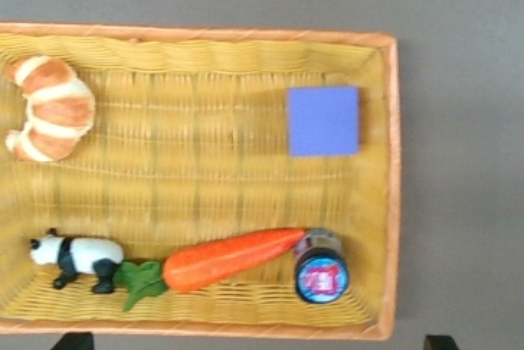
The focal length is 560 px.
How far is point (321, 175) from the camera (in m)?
0.562
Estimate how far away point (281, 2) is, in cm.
54.4
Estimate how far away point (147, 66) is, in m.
0.534
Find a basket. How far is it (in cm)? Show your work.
Pixel: (182, 164)
Opposite edges: (168, 334), (174, 28)
Size in the image = √((174 − 168)² + (334 − 28)²) = 306 px
Real size ≈ 27.8 cm
Distance from the camera = focal length × real size / size in the image = 560 × 27.8 / 306 = 50.9 cm
